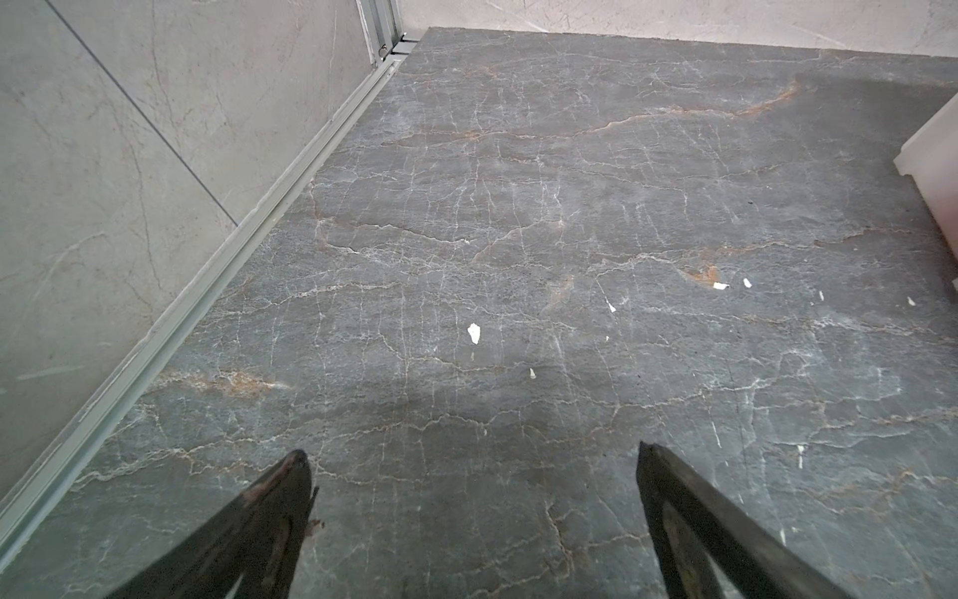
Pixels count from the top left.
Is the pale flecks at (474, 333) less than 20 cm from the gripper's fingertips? Yes
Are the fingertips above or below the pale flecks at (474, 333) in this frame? Below
